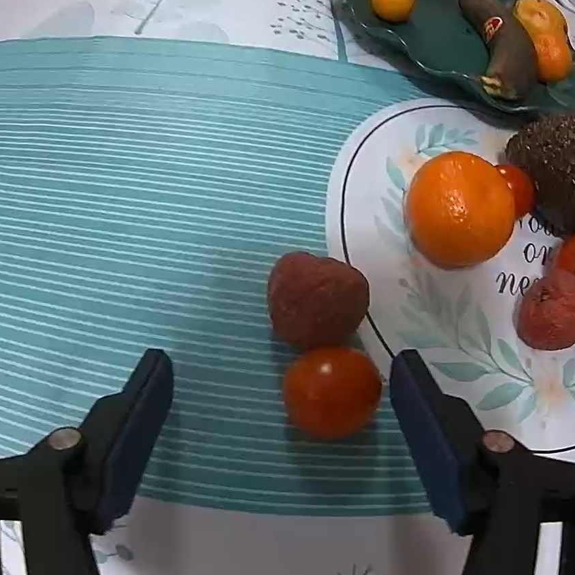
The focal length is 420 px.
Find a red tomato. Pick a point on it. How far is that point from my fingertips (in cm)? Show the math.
Where the fingertips would meet: pixel (275, 360), depth ≈ 13.1 cm
Red tomato: pixel (331, 391), depth ≈ 11.1 cm
Forward = object depth − fingertip depth = 11.1 − 13.1 = -2.0 cm
Right of the fingertips ≈ 1.5 cm
Down from the fingertips ≈ 0.4 cm
Distance = √(forward² + right² + down²) = √((-2.0)² + 1.5² + 0.4²) = 2.5 cm
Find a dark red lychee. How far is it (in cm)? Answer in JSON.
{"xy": [314, 299], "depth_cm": 11.9}
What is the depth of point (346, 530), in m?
0.108
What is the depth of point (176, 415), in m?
0.122
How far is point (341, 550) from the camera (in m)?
0.105
